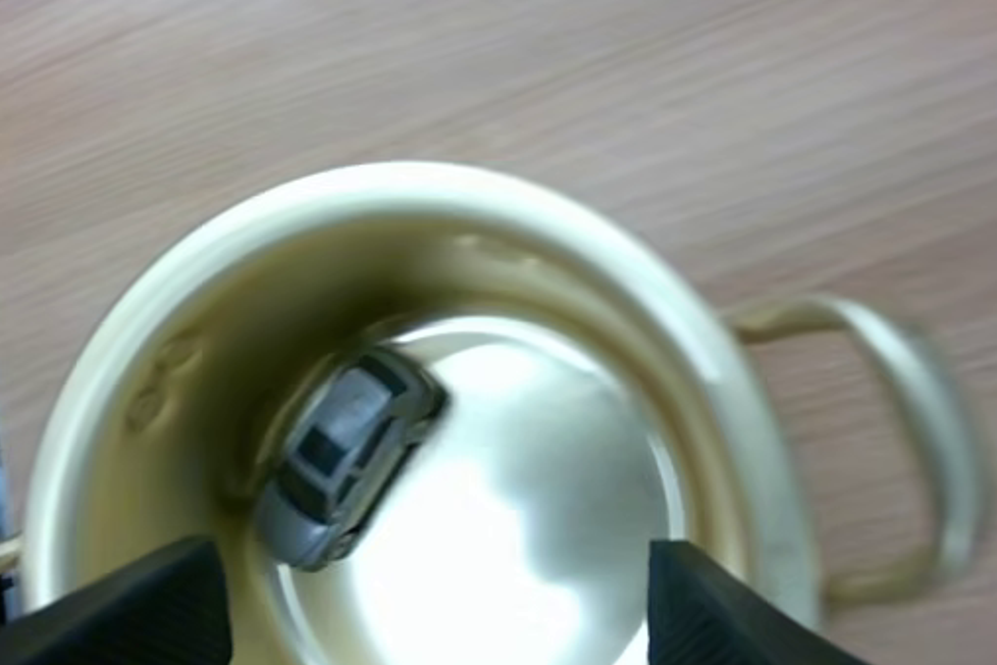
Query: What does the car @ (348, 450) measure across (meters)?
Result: Close to 0.031 meters.
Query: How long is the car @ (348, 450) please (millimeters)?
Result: Best guess, 68 millimeters.
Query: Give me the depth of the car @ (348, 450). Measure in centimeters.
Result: 20.2 centimeters or so.
